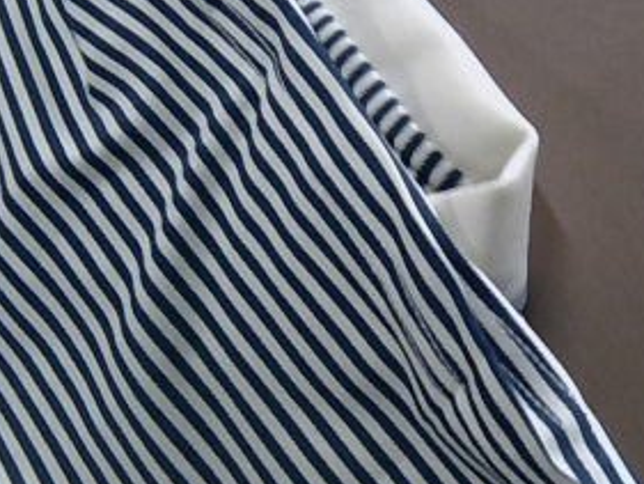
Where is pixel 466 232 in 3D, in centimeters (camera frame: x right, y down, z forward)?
(3.2, -0.2, 23.8)

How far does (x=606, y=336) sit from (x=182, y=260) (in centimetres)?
10.9

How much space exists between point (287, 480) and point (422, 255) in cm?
6.5

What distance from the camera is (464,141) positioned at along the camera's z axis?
250mm

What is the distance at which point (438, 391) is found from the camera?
23.4cm

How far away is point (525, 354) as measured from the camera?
0.229m

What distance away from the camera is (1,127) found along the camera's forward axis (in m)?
0.311

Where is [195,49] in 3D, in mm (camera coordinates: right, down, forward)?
(-33, -51, 294)

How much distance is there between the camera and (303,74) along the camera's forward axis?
0.871 ft

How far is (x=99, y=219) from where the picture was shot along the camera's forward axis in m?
0.292

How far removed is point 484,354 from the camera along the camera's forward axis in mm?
225

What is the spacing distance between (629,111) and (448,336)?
0.240 ft

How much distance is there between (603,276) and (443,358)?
0.045m

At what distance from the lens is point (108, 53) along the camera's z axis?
0.988ft

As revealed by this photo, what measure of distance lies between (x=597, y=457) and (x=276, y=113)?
0.380ft

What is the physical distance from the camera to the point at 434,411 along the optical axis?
236mm

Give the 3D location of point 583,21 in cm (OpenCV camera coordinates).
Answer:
(6.5, -5.5, 26.3)

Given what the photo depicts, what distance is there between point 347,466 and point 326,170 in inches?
2.78
